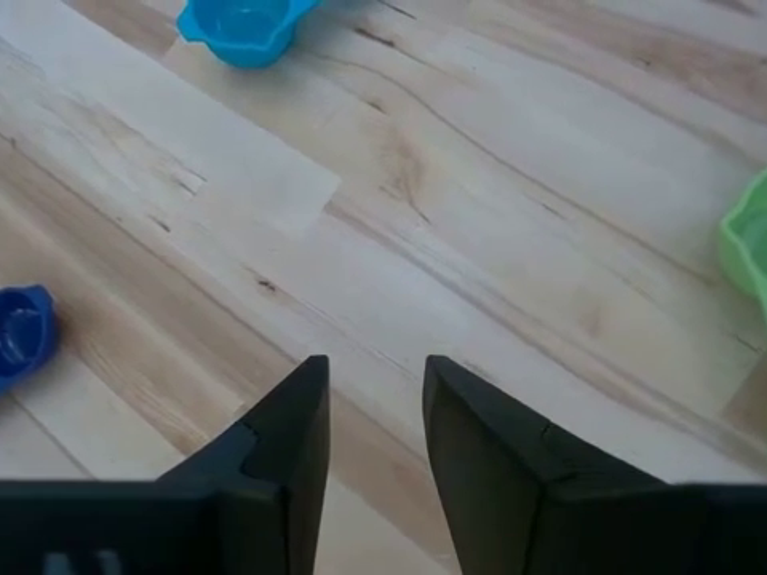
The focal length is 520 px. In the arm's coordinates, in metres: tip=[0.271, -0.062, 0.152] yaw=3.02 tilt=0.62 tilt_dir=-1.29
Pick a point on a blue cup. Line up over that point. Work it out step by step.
Blue cup: pixel (243, 26)
Where the gripper would land: (439, 394)
Error right in the picture ≈ -0.103 m
Error up in the picture ≈ 0.211 m
Picture right, in the arm's axes = (cos(yaw), sin(yaw)) = (cos(3.02), sin(3.02)) = (-0.993, 0.121)
Picture up, in the arm's axes = (-sin(yaw), cos(yaw)) = (-0.121, -0.993)
Move = error right * picture right + error up * picture up = -0.103 * (-0.993, 0.121) + 0.211 * (-0.121, -0.993) = (0.077, -0.222) m
Goal = tip + move = (0.271, -0.062) + (0.077, -0.222) = (0.348, -0.284) m
Length of the move = sqrt(0.077^2 + (-0.222)^2) = 0.235 m
Lined up before moving (within 0.02 m)? 0.235 >= 0.02, so no
